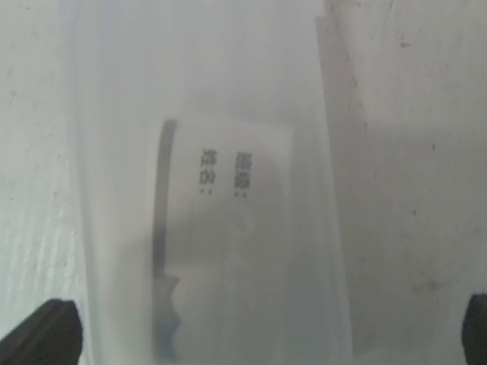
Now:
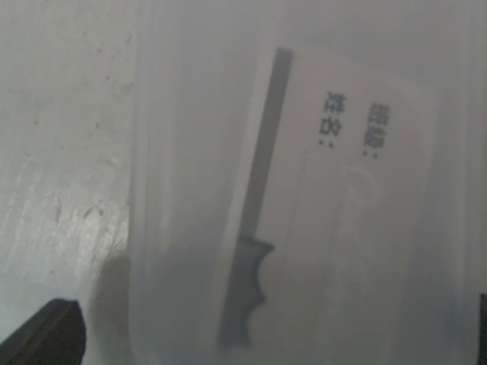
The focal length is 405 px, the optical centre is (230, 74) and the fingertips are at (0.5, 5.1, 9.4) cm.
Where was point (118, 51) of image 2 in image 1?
[64, 134]
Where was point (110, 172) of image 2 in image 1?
[68, 229]
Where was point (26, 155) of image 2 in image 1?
[8, 224]
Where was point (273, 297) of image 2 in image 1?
[186, 319]
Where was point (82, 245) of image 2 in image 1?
[55, 290]
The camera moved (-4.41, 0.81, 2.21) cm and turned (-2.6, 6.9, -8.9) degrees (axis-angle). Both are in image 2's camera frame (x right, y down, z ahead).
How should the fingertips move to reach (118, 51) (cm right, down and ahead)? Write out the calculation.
Same point in image 1: (64, 134)
Lens distortion: small
Corrected for the turn = (64, 134) rotated by (2.6, -6.9, 8.9) degrees = (-2, 87)
Parallax in x = -2 - 118 = -120 px
Pixels from centre = -2 - 230 = -232 px
Depth = (focal length * move right - pixels from centre * move ahead) / parallax = (405 * (-4.41) - (-232) * 2.21) / (-120) = (-1786.05 - (-512.72)) / (-120) = -1273.33 / (-120) = 10.6 cm
Right of the camera = (x - centre x) * depth / focal length = (118 - 230) * 10.6 / 405 = -2.9 cm
Down from the camera = (y - centre y) * depth / focal length = (51 - 74) * 10.6 / 405 = -0.6 cm
From the fingertips = (right, down, depth) - fingertips = (-2.9, -0.6, 10.6) - (0.5, 5.1, 9.4) = (-3.4, -5.7, 1.2) cm
Between the fingers? no
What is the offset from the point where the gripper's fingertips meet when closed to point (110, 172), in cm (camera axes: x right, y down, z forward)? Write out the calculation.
Same point in image 1: (68, 229)
Lens distortion: small
Corrected for the turn = (68, 229) rotated by (2.6, -6.9, 8.9) degrees = (-11, 185)
Parallax in x = -11 - 110 = -121 px
Pixels from centre = -11 - 230 = -241 px
Depth = (focal length * move right - pixels from centre * move ahead) / parallax = (405 * (-4.41) - (-241) * 2.21) / (-121) = (-1786.05 - (-532.61)) / (-121) = -1253.44 / (-121) = 10.4 cm
Right of the camera = (x - centre x) * depth / focal length = (110 - 230) * 10.4 / 405 = -3.1 cm
Down from the camera = (y - centre y) * depth / focal length = (172 - 74) * 10.4 / 405 = 2.5 cm
From the fingertips = (right, down, depth) - fingertips = (-3.1, 2.5, 10.4) - (0.5, 5.1, 9.4) = (-3.6, -2.6, 1.0) cm
Between the fingers? no
